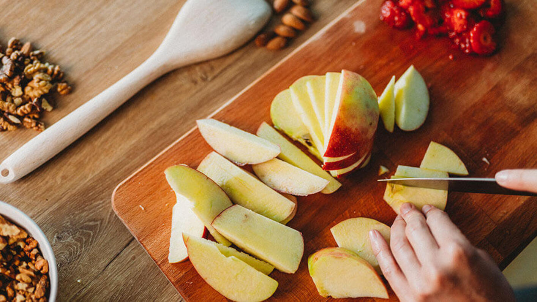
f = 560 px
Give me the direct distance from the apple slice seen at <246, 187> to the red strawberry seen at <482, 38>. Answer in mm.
207 mm
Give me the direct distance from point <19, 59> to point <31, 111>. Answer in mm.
43 mm
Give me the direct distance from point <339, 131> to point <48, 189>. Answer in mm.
223 mm
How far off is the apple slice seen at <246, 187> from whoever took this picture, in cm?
39.5 cm
